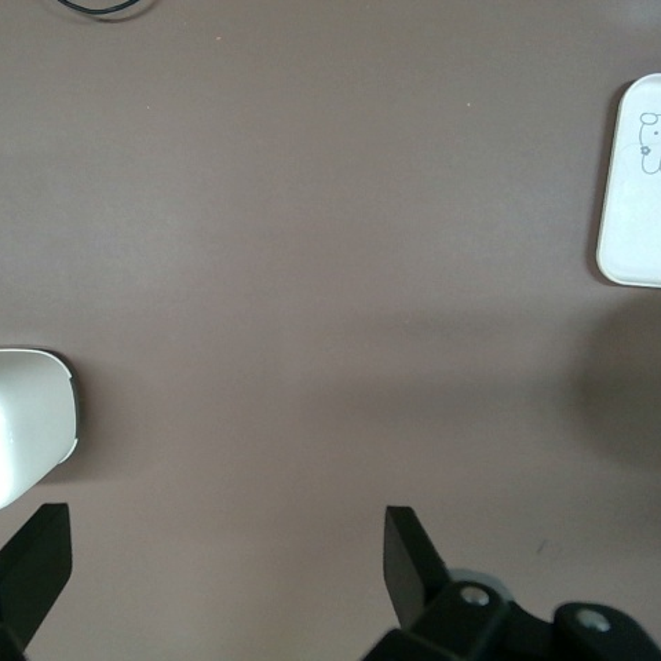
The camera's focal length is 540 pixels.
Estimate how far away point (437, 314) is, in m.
0.595
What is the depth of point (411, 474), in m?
0.616
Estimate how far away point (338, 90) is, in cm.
56.8
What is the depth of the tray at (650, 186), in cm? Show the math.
Real span: about 22.4 cm
Opposite edges: (645, 76), (645, 287)
Span in the image = 287 - 76 = 211 px
Depth = focal length * real span / span in the image = 540 * 22.4 / 211 = 57.3 cm
